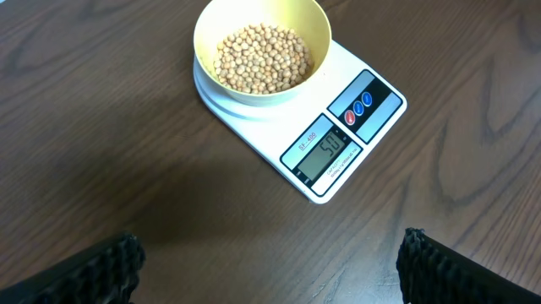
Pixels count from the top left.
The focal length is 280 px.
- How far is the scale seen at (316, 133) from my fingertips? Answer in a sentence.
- I'd put it at 18.9 cm.
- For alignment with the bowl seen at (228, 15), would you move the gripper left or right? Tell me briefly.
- From what I can see, left.
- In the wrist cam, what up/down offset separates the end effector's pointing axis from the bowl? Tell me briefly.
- About 7.5 cm up.
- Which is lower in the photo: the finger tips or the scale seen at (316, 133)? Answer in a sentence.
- The finger tips are lower in the photo.
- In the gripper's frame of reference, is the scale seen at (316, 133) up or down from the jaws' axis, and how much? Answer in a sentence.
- It's 3.1 cm down.
